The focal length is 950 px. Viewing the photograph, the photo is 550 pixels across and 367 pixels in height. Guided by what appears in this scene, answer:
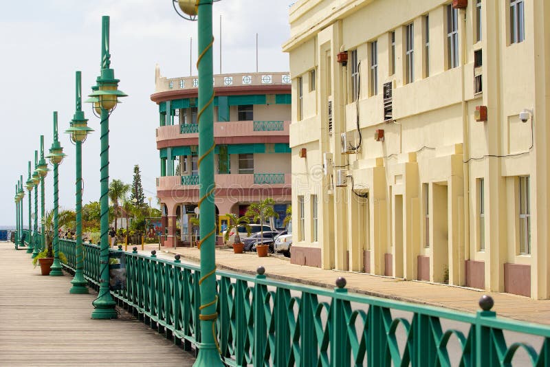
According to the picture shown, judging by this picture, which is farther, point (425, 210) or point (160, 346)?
point (425, 210)

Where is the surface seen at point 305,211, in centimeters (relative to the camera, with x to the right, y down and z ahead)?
(125, 113, 3862)

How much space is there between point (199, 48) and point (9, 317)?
33.0ft

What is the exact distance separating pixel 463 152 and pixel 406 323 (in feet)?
59.9

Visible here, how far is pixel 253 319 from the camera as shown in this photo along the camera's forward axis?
974 centimetres

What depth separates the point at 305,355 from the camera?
8211mm

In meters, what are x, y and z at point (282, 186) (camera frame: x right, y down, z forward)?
(0.57, 0.22, 67.94)

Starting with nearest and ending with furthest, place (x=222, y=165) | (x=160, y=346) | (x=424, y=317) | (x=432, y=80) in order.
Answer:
1. (x=424, y=317)
2. (x=160, y=346)
3. (x=432, y=80)
4. (x=222, y=165)

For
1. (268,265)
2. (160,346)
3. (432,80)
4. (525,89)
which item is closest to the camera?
(160,346)

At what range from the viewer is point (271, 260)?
149 ft

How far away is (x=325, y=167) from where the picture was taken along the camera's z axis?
34.6m

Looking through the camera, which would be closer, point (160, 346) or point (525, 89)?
point (160, 346)

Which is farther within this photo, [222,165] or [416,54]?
[222,165]

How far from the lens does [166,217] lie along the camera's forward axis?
239ft

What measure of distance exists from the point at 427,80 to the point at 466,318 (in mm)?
21272

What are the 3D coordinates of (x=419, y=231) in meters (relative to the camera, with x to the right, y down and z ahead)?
(4.13, 1.38, 27.05)

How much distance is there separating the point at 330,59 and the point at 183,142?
3462 cm

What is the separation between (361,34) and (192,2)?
21.7m

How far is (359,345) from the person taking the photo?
7.13 m

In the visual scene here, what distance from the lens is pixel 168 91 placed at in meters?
69.2

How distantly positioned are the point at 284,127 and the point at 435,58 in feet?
137

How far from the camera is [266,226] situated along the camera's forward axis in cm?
6228

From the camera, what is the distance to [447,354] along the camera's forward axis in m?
5.96
